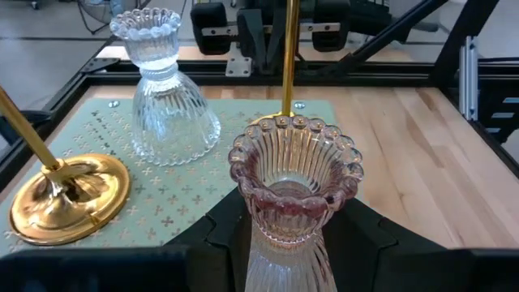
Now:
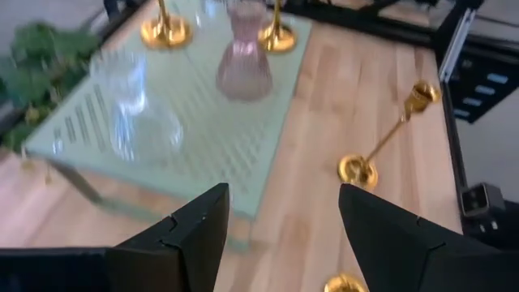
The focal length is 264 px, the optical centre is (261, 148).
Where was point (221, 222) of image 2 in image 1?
on the gripper
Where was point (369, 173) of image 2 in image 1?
hidden
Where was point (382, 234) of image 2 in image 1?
on the gripper
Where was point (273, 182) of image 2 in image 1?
out of view
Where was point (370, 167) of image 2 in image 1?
hidden
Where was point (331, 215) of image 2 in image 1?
out of view
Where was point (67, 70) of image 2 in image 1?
out of view
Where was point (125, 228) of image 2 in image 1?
out of view
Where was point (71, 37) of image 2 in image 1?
out of view
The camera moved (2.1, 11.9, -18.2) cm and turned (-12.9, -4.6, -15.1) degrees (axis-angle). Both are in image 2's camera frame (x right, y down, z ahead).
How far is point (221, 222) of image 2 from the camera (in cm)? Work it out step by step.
Same point in image 1: it moves with the camera, so can't triangulate
Estimated depth ~ 9.2 cm
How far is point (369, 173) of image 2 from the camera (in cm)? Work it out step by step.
Same point in image 1: hidden, so can't triangulate
Estimated depth ~ 46.0 cm
